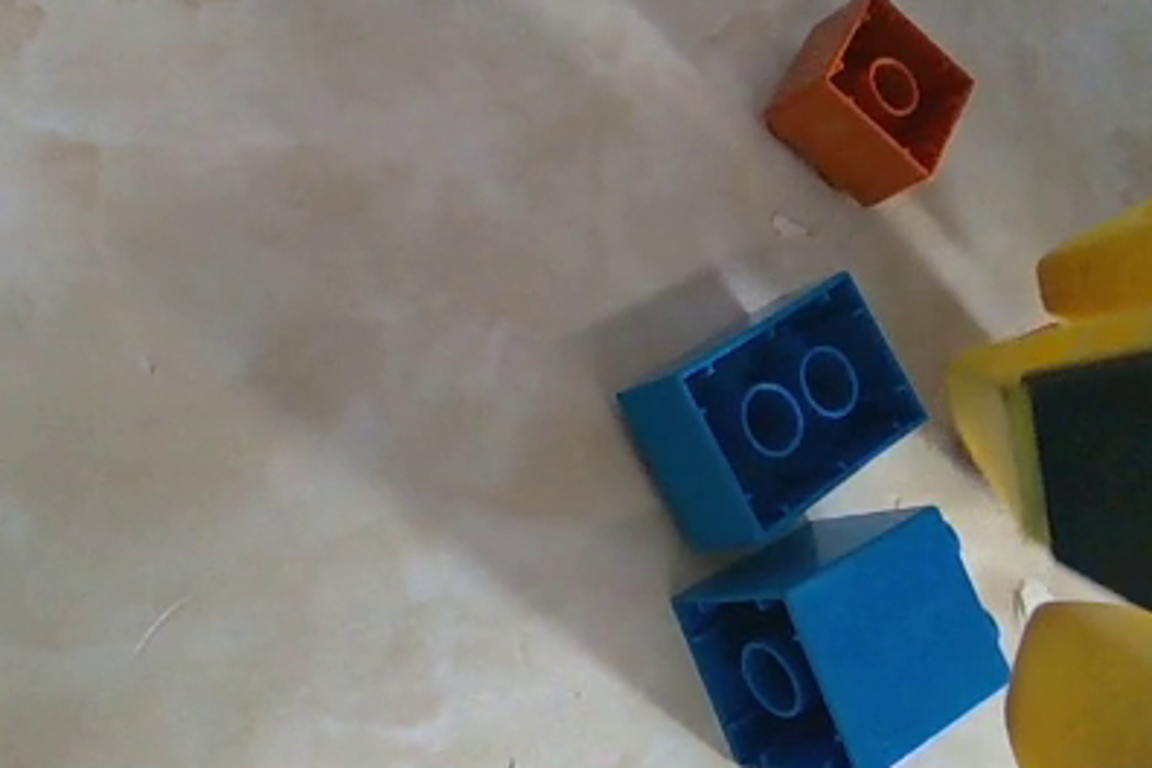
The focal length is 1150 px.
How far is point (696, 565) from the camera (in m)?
0.21
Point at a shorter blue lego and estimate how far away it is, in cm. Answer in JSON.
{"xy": [842, 644], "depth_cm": 18.0}
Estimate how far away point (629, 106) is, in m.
0.24
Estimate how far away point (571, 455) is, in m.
0.21
